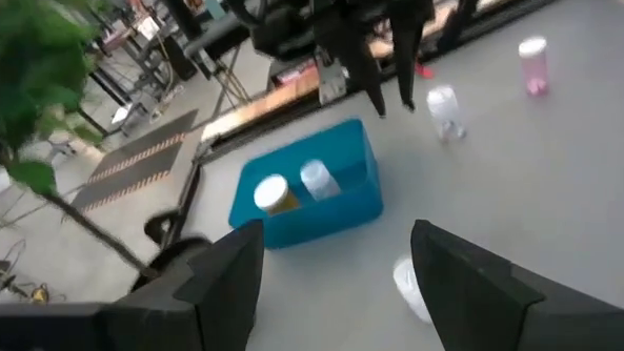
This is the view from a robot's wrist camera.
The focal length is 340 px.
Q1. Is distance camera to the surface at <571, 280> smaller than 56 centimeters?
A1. yep

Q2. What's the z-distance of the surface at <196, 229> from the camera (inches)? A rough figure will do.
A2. 22 inches

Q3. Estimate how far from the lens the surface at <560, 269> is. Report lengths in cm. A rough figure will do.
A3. 27 centimeters

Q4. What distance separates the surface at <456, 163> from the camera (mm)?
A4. 395 millimeters

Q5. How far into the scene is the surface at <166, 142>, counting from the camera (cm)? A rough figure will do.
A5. 329 centimeters

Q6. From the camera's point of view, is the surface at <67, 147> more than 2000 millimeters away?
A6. yep

